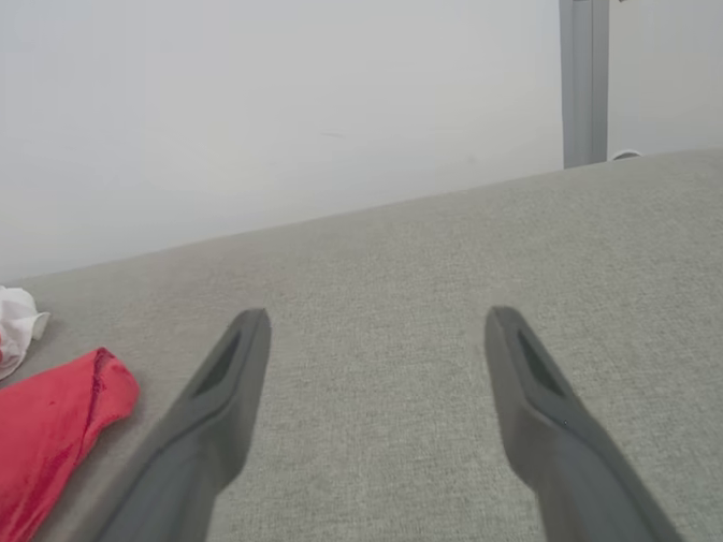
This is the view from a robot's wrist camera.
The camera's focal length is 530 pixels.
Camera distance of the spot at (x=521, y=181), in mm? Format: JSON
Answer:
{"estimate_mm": 412}
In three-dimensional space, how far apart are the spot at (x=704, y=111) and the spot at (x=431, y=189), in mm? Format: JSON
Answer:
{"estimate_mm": 337}
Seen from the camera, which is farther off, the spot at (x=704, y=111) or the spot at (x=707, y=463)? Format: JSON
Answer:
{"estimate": "spot at (x=704, y=111)"}
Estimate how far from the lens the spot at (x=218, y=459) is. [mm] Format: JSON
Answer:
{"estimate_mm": 84}
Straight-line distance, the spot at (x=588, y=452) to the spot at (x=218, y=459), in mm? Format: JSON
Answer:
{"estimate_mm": 54}
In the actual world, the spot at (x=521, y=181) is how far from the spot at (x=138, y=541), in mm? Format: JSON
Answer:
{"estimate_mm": 392}
